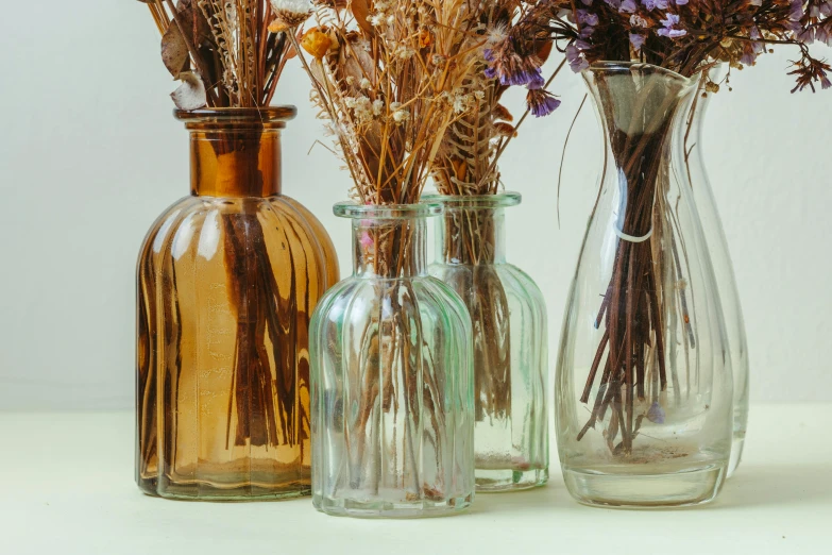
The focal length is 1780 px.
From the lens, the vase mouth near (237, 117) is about 704 mm away.
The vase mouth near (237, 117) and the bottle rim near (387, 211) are 81 mm apart.
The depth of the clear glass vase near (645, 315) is 671 mm.
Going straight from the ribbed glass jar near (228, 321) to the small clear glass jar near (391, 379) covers 77 mm.
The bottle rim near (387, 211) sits 665 mm from the camera.
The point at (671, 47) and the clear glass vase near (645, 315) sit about 100 mm from each other.
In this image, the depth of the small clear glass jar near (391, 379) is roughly 667 mm.
